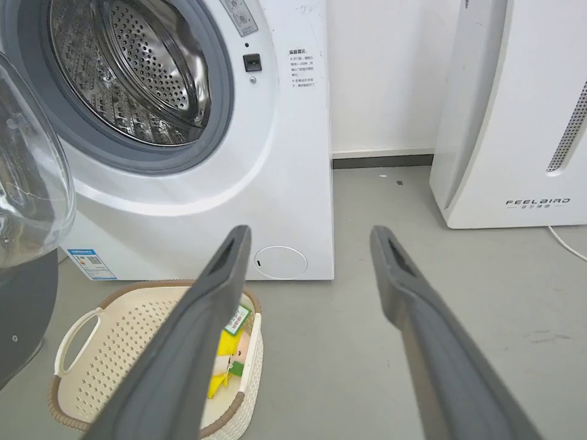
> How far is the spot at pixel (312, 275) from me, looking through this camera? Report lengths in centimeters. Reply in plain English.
The spot at pixel (312, 275) sits about 66.8 centimetres away.
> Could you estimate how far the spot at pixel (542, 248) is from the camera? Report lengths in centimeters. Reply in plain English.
I'd say 69.8 centimetres.
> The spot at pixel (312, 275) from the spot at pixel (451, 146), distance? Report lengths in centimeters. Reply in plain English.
I get 45.1 centimetres.
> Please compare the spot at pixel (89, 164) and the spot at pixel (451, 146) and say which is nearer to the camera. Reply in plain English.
The spot at pixel (89, 164) is closest.
